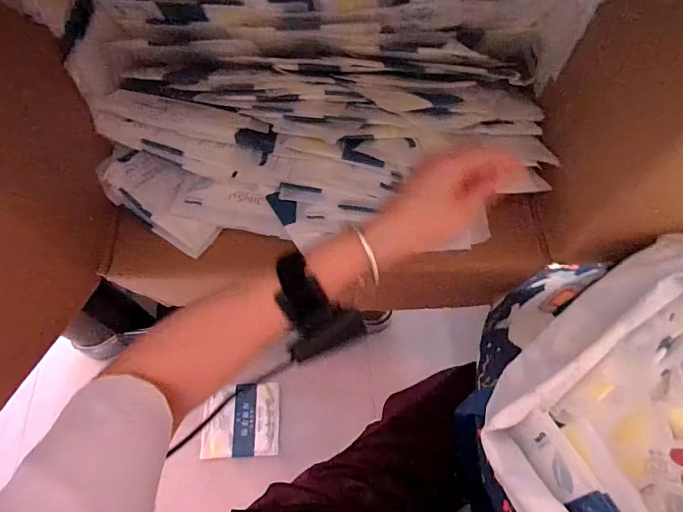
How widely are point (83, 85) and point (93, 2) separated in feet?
0.299

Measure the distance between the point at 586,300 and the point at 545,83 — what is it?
26.1 cm

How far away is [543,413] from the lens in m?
0.362

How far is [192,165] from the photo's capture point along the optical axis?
1.636 ft

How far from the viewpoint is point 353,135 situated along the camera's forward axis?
49.3 cm

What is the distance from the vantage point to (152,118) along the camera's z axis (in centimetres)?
49.1

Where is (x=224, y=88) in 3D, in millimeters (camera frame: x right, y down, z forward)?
(-136, -196, 498)

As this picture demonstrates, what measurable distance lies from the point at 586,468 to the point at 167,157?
0.508 meters

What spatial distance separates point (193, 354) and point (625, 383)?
14.37 inches

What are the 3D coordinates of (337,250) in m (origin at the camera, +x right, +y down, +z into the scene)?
(-0.004, -0.004, 0.350)

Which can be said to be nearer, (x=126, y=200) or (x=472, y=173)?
(x=472, y=173)

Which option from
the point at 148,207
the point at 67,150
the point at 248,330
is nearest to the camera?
the point at 248,330

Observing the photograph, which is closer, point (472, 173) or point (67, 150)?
point (472, 173)

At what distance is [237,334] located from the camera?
1.235 ft

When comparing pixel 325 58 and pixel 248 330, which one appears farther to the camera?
pixel 325 58

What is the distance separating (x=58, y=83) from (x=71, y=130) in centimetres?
4.5

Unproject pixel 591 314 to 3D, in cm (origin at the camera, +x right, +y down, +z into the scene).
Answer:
(23.6, 5.5, 40.3)

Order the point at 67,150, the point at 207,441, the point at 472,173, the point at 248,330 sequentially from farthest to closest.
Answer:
1. the point at 207,441
2. the point at 67,150
3. the point at 248,330
4. the point at 472,173

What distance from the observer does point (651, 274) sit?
382 millimetres

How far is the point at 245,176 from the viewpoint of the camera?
1.666 feet

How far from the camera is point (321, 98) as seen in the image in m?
0.498

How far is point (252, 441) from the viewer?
955 millimetres

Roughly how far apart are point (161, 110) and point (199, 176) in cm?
8.3
